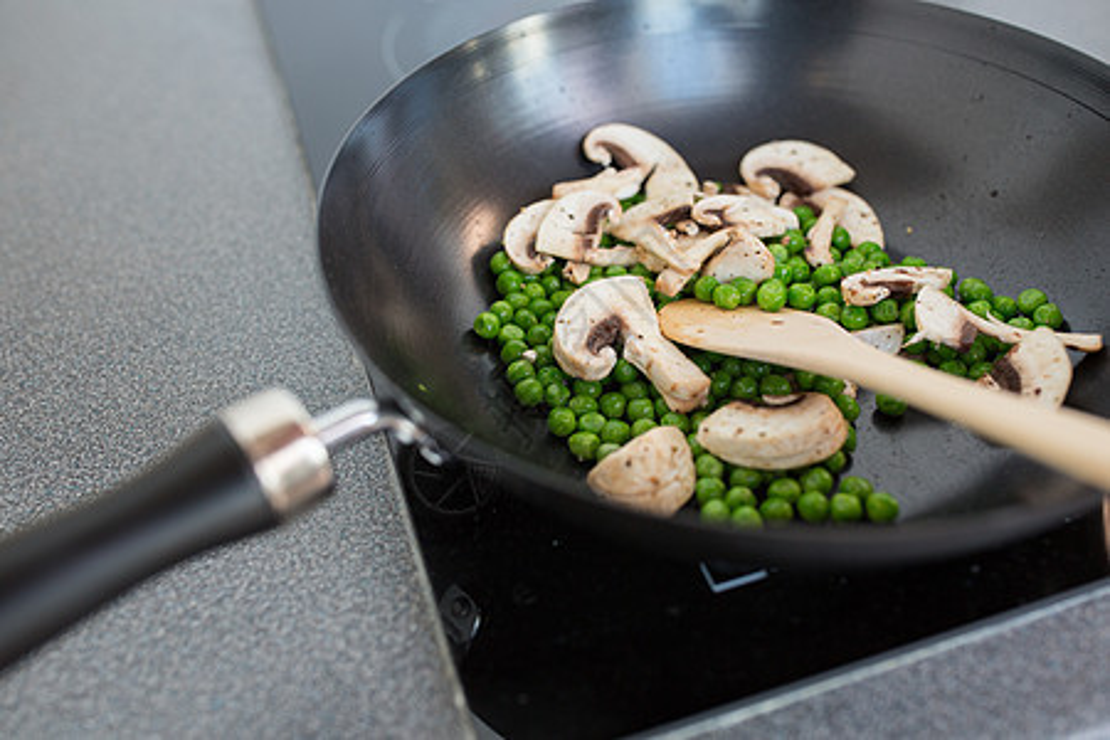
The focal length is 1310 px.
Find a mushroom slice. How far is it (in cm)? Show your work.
Pixel: (968, 326)
Edge pixels: (913, 314), (1101, 346)
Apparent span = √((1101 − 913)² + (346 − 314)²) = 191 px
Actual span ≈ 5.8 cm
Depth = focal length × actual span ÷ apparent span = 1310 × 5.8 ÷ 191 = 39.8 cm
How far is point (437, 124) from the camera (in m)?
0.440
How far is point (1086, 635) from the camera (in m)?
0.325
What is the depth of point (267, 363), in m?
0.414
